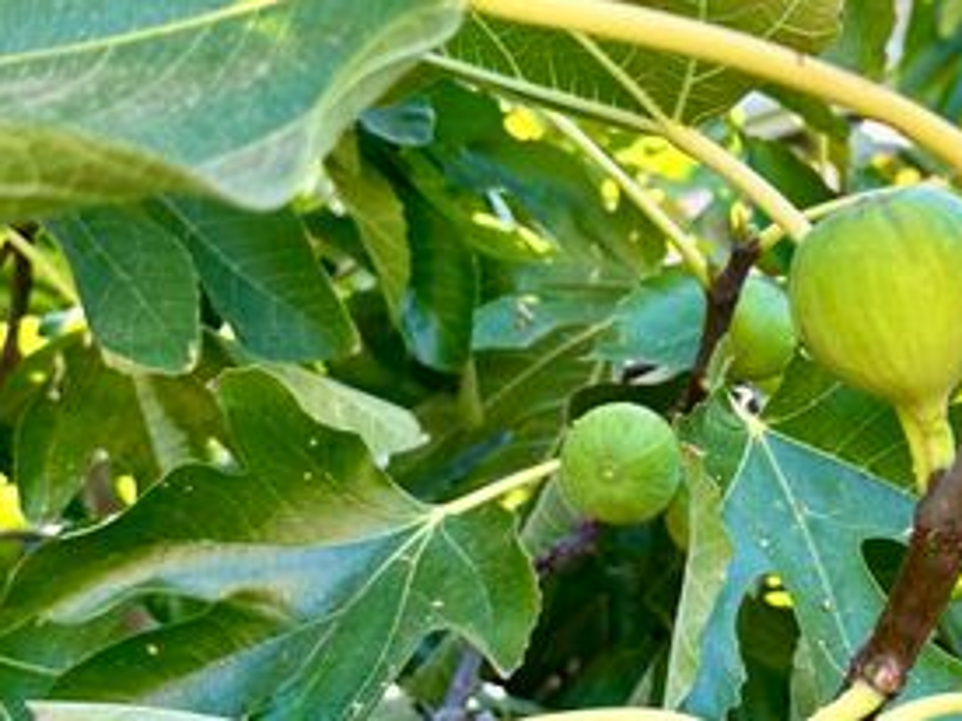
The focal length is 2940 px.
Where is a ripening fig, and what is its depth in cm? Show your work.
Position in the image: (900, 306)
Opposite edges: (886, 194), (925, 488)
Size in pixels = √((925 - 886)² + (488 - 194)²) = 297 px
Real size ≈ 4.8 cm
Depth = focal length · real size / size in pixels = 2940 · 4.8 / 297 = 47.5 cm
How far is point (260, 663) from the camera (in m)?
0.643
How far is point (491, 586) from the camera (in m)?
0.656
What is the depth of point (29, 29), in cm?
47.0
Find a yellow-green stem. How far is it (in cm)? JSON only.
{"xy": [736, 57], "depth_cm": 44.9}
